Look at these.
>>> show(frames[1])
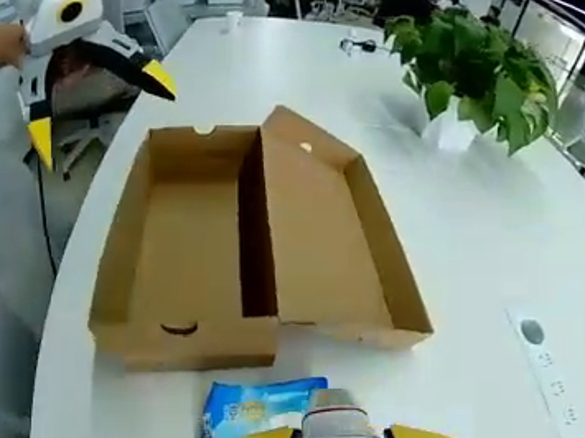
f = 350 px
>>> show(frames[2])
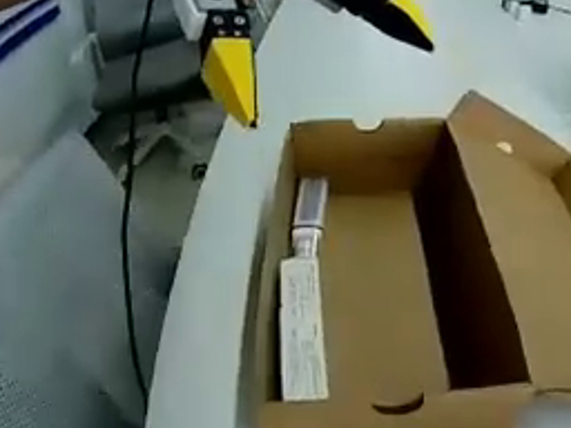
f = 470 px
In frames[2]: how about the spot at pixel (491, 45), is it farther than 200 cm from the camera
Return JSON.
{"estimate": false}

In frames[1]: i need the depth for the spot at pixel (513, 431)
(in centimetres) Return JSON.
{"estimate_cm": 25.9}

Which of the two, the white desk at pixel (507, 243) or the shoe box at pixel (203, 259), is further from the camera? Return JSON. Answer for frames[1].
{"estimate": "white desk"}

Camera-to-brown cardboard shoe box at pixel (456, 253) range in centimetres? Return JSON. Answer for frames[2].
{"estimate_cm": 36.7}

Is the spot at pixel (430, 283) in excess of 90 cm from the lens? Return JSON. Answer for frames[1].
{"estimate": false}

